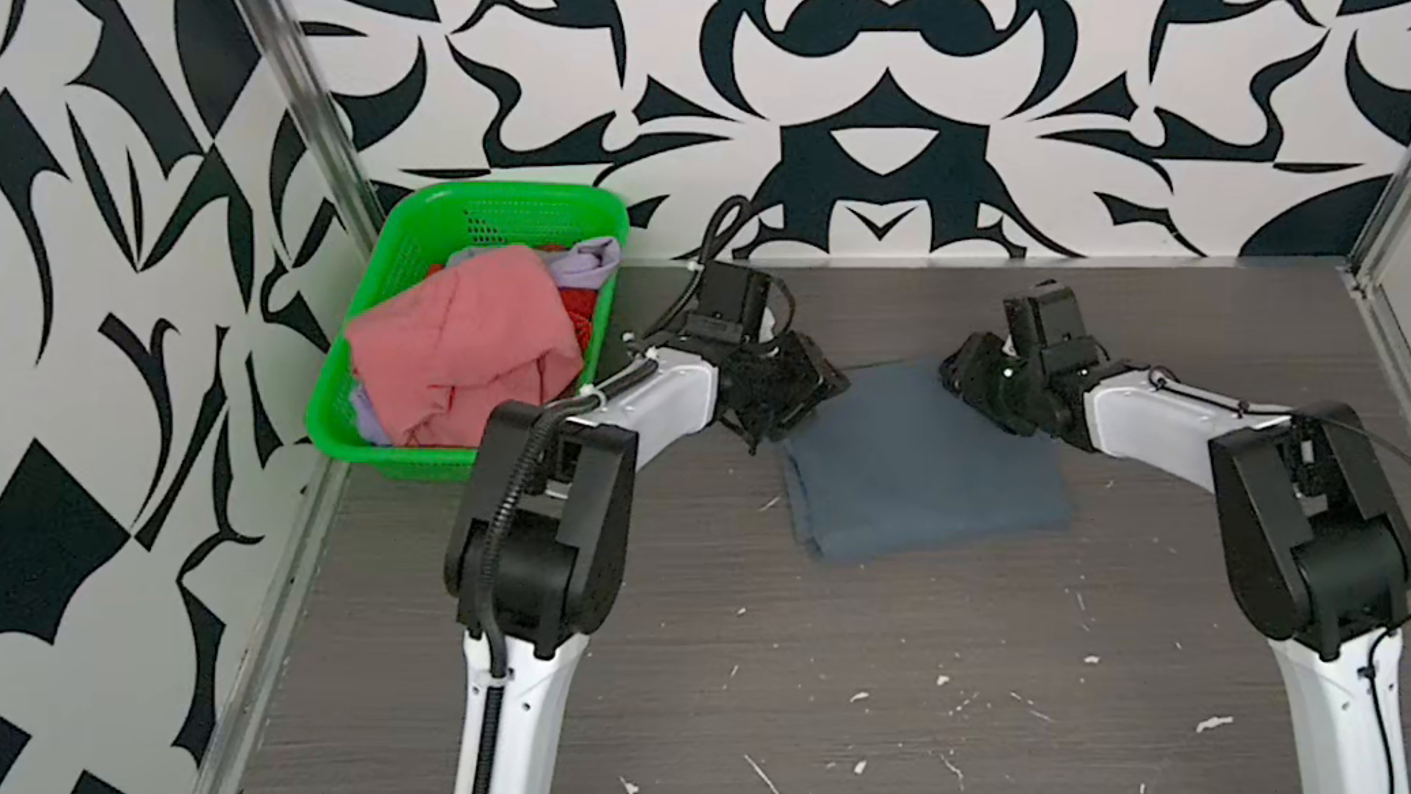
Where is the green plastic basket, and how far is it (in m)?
(432, 222), 1.177 m
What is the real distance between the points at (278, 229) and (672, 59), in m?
0.439
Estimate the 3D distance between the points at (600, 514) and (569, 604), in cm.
5.5
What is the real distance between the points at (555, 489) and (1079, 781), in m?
0.519
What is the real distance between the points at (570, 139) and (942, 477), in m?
0.556
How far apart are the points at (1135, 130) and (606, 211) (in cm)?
60.4
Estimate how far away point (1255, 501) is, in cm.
60.6
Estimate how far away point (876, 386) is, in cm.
105.7
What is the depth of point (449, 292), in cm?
101.9
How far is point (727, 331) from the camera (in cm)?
88.2
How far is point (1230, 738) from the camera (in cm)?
88.4
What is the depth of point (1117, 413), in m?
0.779
